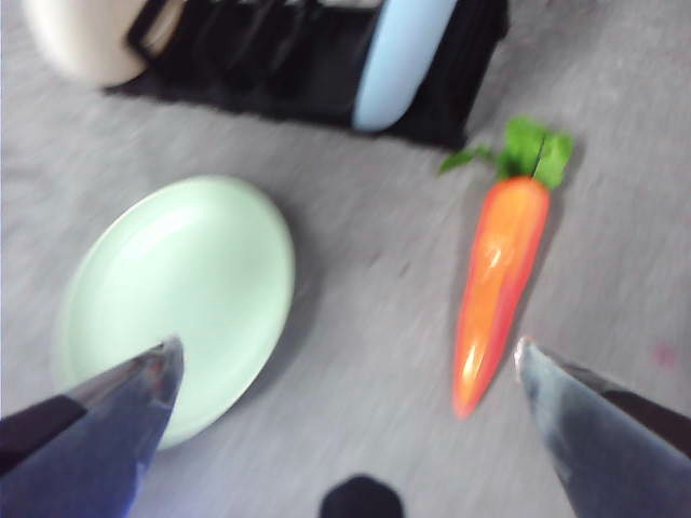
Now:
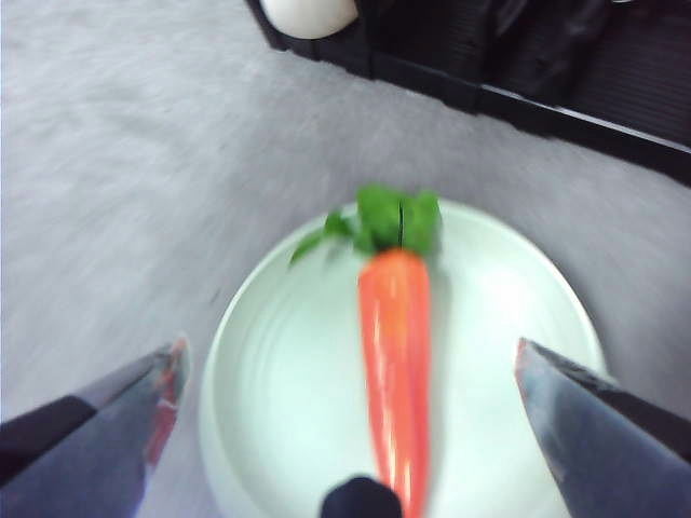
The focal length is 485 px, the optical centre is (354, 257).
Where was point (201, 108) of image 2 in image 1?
[58, 150]
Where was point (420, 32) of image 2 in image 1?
[191, 65]
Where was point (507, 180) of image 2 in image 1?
[257, 156]
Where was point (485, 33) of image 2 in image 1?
[224, 59]
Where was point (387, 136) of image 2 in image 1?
[183, 142]
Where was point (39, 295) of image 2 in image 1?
out of view
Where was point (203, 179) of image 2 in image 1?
[63, 201]
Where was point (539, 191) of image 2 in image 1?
[276, 158]
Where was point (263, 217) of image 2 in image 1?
[106, 217]
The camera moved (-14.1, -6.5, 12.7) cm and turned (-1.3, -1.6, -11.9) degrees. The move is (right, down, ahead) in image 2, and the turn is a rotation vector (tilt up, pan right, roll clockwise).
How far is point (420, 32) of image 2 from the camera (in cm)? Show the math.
Same point in image 1: (191, 65)
Lens distortion: small
Without the rotation = (191, 65) rotated by (1.3, 1.6, 11.9) degrees = (248, 25)
Parallax in x = 248 - 420 = -172 px
Pixels from centre = 248 - 354 = -106 px
Depth = (focal length * move right - pixels from centre * move ahead) / parallax = (485 * (-14.1) - (-106) * 12.7) / (-172) = (-6838.5 - (-1346.2)) / (-172) = -5492.3 / (-172) = 31.9 cm
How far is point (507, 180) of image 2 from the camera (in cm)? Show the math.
Same point in image 1: (257, 156)
Lens distortion: small
Without the rotation = (257, 156) rotated by (1.3, 1.6, 11.9) degrees = (294, 129)
Parallax in x = 294 - 507 = -213 px
Pixels from centre = 294 - 354 = -60 px
Depth = (focal length * move right - pixels from centre * move ahead) / parallax = (485 * (-14.1) - (-60) * 12.7) / (-213) = (-6838.5 - (-762)) / (-213) = -6076.5 / (-213) = 28.5 cm
